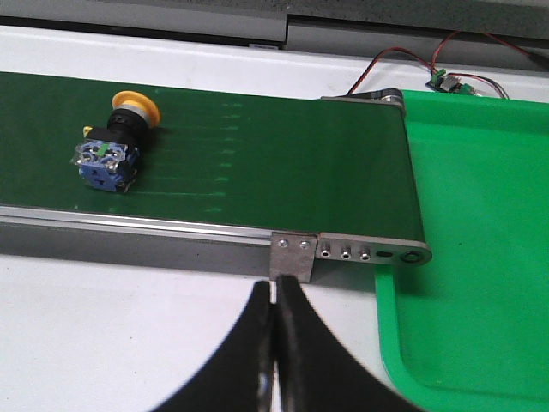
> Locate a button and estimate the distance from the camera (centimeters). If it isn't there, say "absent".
(x=115, y=146), 30.0 centimetres
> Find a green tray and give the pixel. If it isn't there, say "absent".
(x=467, y=222)
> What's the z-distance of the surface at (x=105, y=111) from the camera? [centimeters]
36.4
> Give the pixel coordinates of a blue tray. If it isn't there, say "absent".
absent
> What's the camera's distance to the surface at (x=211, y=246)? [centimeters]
33.3
